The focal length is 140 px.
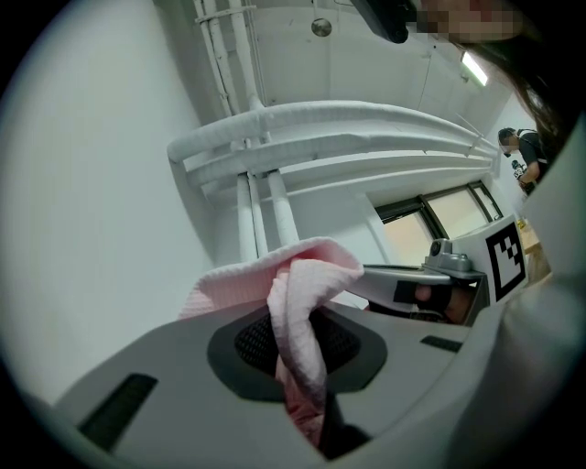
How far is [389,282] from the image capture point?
3.90 inches

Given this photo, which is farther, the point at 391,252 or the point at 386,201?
the point at 386,201

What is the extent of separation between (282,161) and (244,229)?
439 mm

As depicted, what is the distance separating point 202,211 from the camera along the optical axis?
789 millimetres

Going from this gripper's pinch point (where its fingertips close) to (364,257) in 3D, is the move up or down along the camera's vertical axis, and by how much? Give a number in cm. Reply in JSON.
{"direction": "down", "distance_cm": 10.2}

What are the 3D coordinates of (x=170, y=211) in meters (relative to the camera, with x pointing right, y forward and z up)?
(-0.553, 0.499, 0.095)

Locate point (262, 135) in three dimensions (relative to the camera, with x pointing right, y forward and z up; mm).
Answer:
(-208, 801, 651)

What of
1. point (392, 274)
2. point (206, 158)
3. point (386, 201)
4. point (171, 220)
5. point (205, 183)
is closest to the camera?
point (392, 274)

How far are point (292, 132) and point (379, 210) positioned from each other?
1.159 m

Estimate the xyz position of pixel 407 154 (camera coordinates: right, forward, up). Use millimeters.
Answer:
(1123, 1016, 766)

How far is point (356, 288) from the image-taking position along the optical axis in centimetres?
12.3

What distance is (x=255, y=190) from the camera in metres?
0.749

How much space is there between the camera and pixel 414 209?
1229mm

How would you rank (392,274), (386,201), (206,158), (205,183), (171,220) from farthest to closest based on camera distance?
1. (386,201)
2. (206,158)
3. (205,183)
4. (171,220)
5. (392,274)

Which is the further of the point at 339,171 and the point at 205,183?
the point at 339,171

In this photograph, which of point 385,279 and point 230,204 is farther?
point 230,204

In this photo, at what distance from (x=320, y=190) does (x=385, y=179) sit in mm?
620

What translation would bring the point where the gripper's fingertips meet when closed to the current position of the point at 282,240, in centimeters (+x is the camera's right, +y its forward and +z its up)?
(-5.7, 49.9, 1.7)

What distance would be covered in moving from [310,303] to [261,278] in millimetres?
44

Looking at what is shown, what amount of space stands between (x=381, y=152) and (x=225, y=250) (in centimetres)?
148.1

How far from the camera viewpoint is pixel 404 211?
1.220 metres

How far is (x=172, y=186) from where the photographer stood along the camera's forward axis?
0.529 meters

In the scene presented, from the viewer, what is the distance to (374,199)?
1.097 metres

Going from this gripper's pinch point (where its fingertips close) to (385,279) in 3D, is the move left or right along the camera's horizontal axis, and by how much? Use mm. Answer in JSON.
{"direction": "right", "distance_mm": 71}

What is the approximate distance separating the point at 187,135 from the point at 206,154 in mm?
513

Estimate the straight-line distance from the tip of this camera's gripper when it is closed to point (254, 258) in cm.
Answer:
49.1

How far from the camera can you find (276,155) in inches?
27.85
